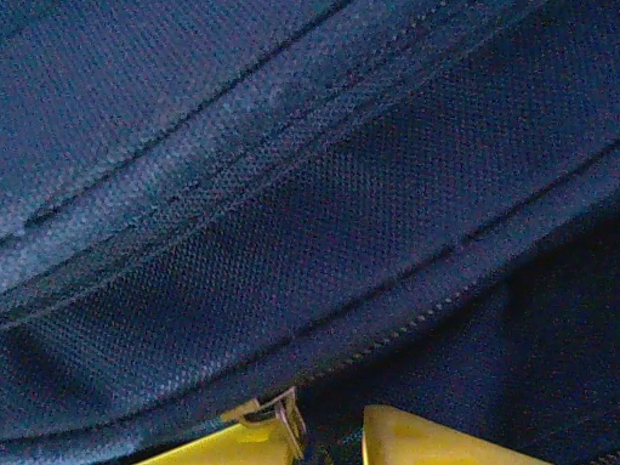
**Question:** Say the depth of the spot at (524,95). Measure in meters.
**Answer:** 0.080

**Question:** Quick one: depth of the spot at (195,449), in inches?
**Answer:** 2.9

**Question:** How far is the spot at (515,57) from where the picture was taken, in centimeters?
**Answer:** 7.9

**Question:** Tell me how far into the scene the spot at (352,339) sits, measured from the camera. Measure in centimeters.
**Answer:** 7.8

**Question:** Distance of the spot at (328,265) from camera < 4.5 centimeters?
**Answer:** Nope

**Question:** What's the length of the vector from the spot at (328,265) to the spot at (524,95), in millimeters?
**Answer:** 44

